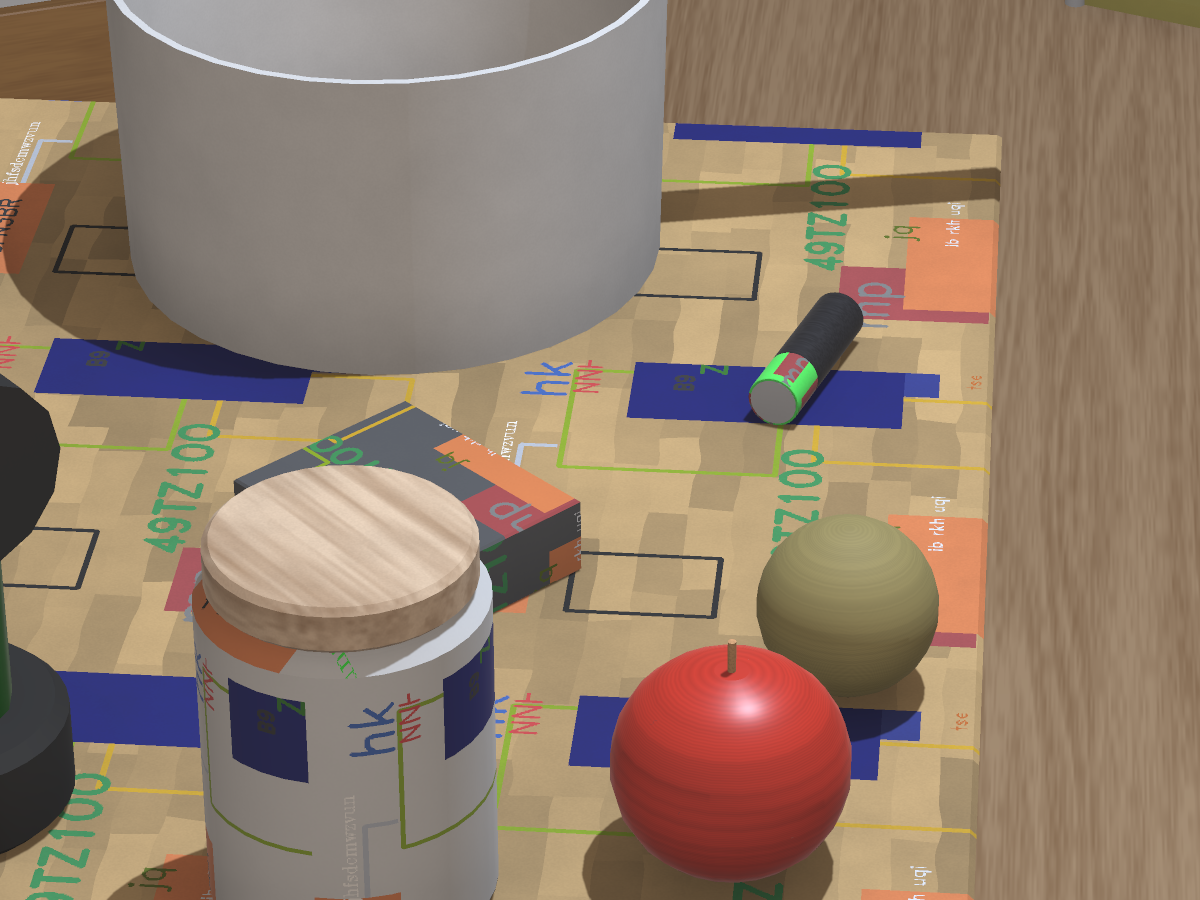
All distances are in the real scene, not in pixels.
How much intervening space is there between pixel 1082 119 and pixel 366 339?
1.598 meters

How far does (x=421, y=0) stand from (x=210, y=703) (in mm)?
513

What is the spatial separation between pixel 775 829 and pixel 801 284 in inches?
14.91

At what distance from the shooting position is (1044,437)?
2779 mm

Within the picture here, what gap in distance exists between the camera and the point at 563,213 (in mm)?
1599

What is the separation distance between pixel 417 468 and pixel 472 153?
0.125 meters

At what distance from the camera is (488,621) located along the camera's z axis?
4.245 ft

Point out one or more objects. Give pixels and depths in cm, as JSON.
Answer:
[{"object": "battery", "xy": [806, 358], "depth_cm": 158.2}, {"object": "ball", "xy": [849, 603], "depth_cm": 140.2}]

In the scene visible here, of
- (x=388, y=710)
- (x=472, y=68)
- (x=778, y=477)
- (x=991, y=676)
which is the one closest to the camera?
(x=388, y=710)

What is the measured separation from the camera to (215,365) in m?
1.614

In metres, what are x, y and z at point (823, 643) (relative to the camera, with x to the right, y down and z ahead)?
(0.068, 0.059, 1.405)

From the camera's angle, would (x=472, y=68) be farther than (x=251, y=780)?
Yes

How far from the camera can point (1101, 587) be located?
2638 millimetres

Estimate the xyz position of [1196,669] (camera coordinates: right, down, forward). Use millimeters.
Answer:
(332, 122, 2566)

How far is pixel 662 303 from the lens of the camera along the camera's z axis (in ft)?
5.413

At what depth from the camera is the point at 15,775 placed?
1.355 meters

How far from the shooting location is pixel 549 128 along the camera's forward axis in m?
1.576

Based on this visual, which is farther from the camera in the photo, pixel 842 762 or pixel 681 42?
pixel 681 42
